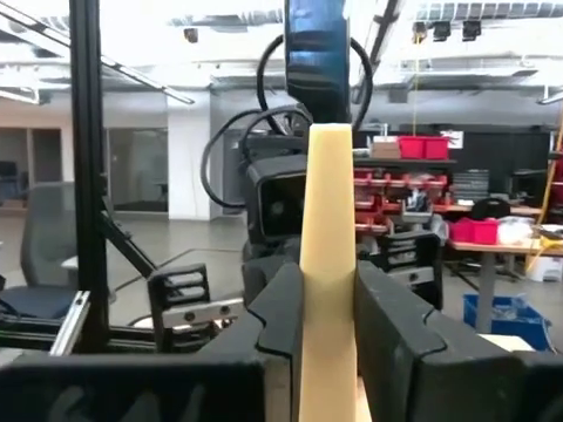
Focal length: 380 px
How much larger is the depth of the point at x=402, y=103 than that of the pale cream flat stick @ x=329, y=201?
Something like 433 centimeters.
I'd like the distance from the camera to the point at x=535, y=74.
I'd estimate 412 centimeters.
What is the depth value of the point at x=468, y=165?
399 centimeters or so.
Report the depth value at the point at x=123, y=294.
Approximately 319 centimeters.
